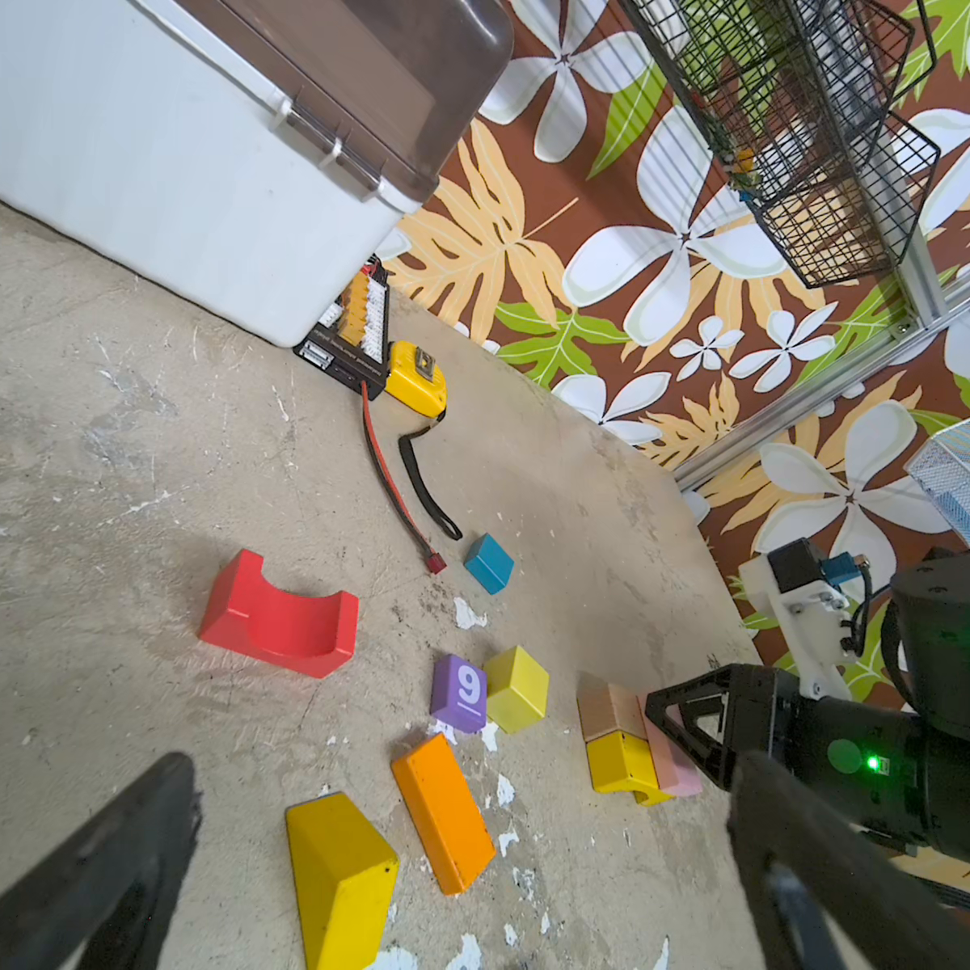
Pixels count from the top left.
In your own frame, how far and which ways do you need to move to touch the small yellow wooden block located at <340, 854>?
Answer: left 45mm, down 123mm, forward 64mm
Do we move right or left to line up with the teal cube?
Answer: right
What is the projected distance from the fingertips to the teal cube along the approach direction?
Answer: roughly 256mm
